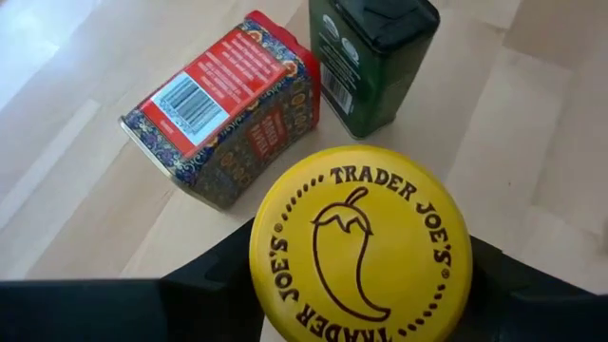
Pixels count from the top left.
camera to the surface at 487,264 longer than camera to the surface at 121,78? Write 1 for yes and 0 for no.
0
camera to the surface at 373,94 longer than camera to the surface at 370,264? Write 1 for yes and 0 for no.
1
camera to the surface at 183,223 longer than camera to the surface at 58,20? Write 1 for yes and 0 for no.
0
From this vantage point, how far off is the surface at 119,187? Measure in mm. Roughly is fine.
I'd estimate 188 mm.
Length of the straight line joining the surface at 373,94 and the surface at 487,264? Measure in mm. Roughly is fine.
That's roughly 95 mm.
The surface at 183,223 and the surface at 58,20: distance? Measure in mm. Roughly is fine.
Looks like 195 mm.
